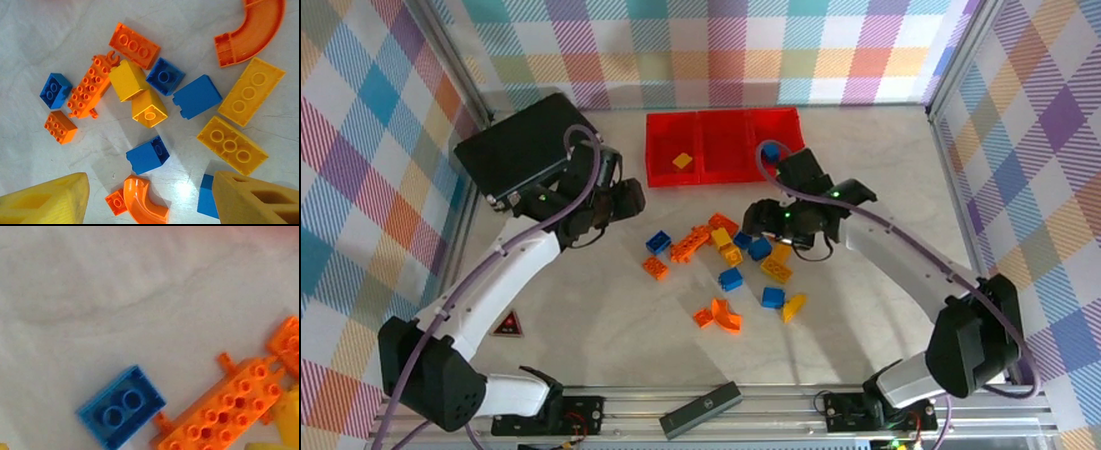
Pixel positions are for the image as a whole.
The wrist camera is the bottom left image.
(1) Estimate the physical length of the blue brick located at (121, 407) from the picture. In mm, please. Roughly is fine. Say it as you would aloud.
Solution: Forty-eight millimetres
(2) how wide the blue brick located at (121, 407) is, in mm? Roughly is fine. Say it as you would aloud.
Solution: Thirty-three millimetres
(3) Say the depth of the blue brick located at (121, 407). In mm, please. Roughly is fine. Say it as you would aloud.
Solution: Two hundred seventy-eight millimetres
